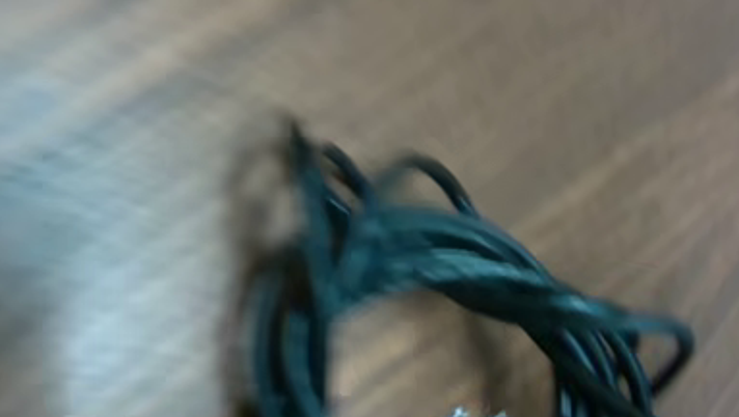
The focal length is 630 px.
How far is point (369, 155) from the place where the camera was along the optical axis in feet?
0.64

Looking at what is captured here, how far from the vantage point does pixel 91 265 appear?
14.4 cm

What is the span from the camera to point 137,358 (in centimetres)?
14.6

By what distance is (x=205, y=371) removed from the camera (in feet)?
0.51

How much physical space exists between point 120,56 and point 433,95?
102 mm

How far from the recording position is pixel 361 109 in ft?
0.65

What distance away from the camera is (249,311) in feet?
0.54

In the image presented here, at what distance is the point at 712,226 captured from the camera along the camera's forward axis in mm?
290

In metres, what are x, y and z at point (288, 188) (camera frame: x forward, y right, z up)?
(0.178, -0.024, 0.006)

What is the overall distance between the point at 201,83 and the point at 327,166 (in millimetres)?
43

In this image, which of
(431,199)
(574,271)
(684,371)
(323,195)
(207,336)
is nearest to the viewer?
(207,336)

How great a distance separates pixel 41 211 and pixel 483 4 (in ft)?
0.55

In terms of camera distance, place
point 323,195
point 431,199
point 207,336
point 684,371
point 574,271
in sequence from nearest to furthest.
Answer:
1. point 207,336
2. point 323,195
3. point 431,199
4. point 574,271
5. point 684,371

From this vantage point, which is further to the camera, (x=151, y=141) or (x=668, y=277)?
(x=668, y=277)

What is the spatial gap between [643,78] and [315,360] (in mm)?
197

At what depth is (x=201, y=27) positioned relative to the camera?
171 mm

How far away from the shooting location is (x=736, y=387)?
28.0 cm

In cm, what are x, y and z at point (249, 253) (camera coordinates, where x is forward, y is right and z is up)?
(16.8, -3.3, -1.2)

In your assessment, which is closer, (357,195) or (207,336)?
(207,336)

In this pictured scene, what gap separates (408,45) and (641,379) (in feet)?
0.44

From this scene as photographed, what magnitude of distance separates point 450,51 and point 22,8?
13.5cm

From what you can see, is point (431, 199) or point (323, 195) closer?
point (323, 195)

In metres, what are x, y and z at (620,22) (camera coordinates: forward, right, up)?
(0.278, 0.102, 0.077)
